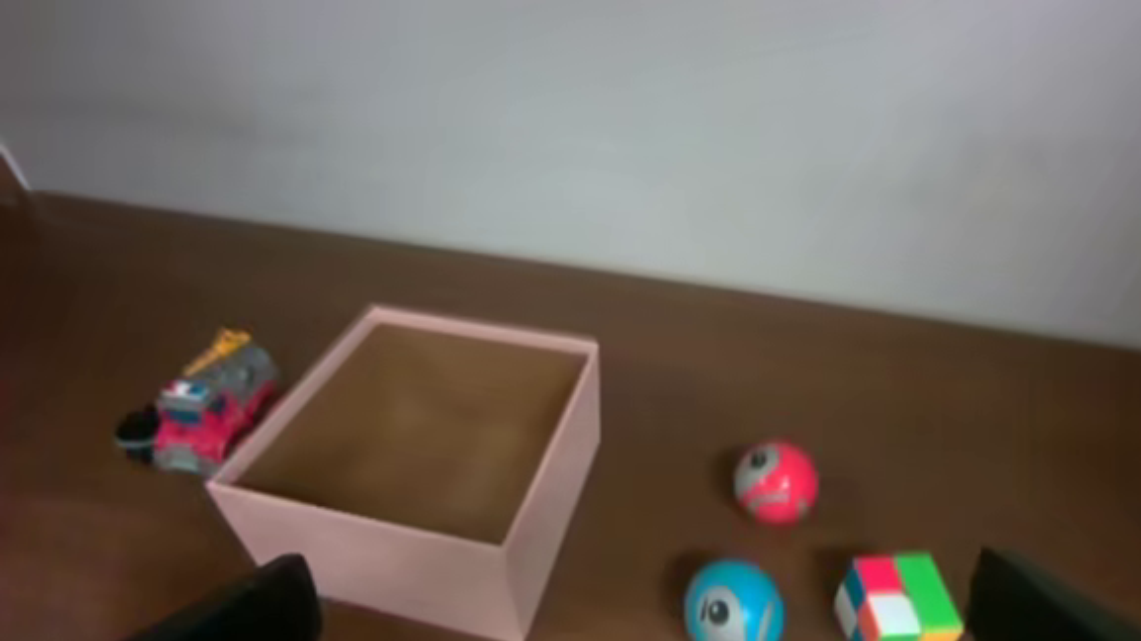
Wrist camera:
Prompt: Which sits in front relative to the camera, the ball at pixel (776,477) or the colour cube at pixel (894,604)?
Response: the colour cube

